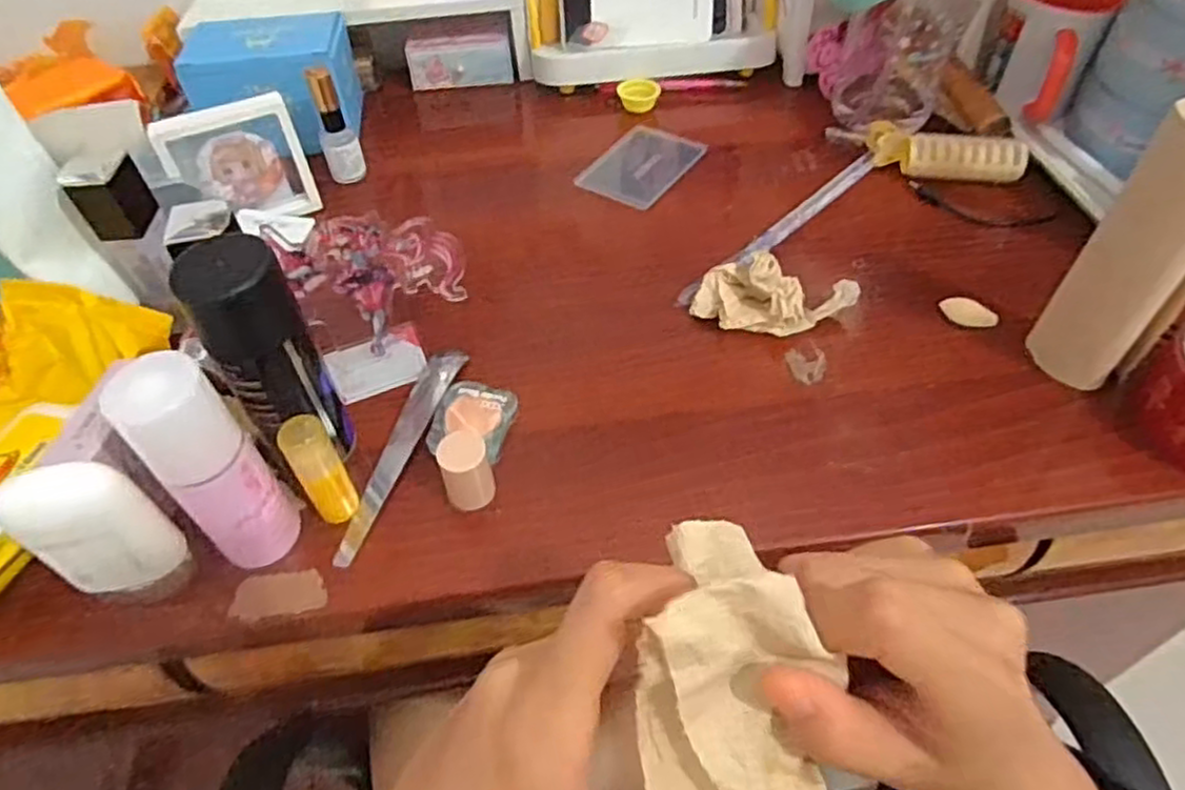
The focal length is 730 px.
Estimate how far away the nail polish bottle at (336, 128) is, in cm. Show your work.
Endpoints: (320, 67), (352, 184)
Real size ~ 9.4 cm
Size in the image = sqrt((352 - 320)**2 + (184 - 67)**2) = 121 px
Distance from the camera = focal length * real size / size in the image = 730 * 9.4 / 121 = 56.7 cm
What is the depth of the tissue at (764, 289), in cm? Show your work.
Endpoints: (705, 273), (834, 317)
Real size ~ 8.6 cm
Size in the image = sqrt((834 - 705)**2 + (317 - 273)**2) = 136 px
Distance from the camera = focal length * real size / size in the image = 730 * 8.6 / 136 = 46.2 cm
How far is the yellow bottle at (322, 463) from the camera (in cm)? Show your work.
Endpoints: (292, 417), (345, 523)
Real size ~ 5.9 cm
Size in the image = sqrt((345 - 292)**2 + (523 - 417)**2) = 119 px
Distance from the camera = focal length * real size / size in the image = 730 * 5.9 / 119 = 36.2 cm
